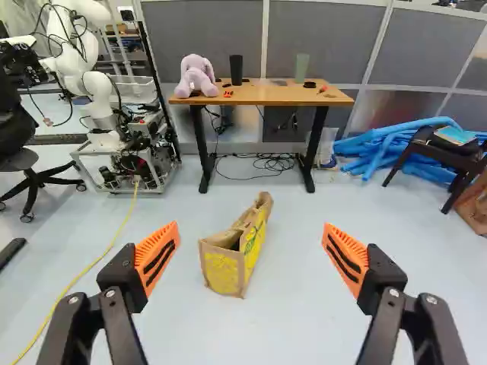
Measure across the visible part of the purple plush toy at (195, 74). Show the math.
Real size ≈ 21.1 cm
Opposite edges: (195, 54), (196, 91)
Size in the image = √((196 − 195)² + (91 − 54)²) = 37 px
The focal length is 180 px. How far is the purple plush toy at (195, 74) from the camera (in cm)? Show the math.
Depth = focal length × real size / size in the image = 180 × 21.1 / 37 = 102.6 cm
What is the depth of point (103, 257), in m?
1.05
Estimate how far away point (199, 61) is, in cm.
103.1
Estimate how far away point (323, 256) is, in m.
1.07
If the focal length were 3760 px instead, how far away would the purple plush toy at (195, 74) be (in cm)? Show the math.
Depth = focal length × real size / size in the image = 3760 × 21.1 / 37 = 2144.2 cm
